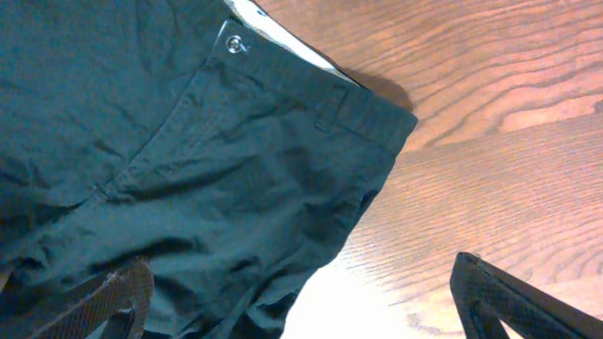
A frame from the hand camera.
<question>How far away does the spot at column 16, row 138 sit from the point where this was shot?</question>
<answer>Somewhere near 306 mm.</answer>
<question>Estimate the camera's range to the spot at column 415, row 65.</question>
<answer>It's roughly 306 mm from the lens.</answer>
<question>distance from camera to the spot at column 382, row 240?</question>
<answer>Around 327 mm.</answer>
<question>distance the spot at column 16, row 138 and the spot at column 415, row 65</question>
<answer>About 409 mm apart.</answer>
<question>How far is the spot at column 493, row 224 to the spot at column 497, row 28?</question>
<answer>About 203 mm.</answer>
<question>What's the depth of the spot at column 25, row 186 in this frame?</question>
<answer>I'd say 311 mm.</answer>
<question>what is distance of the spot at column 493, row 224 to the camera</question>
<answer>That's 328 mm.</answer>
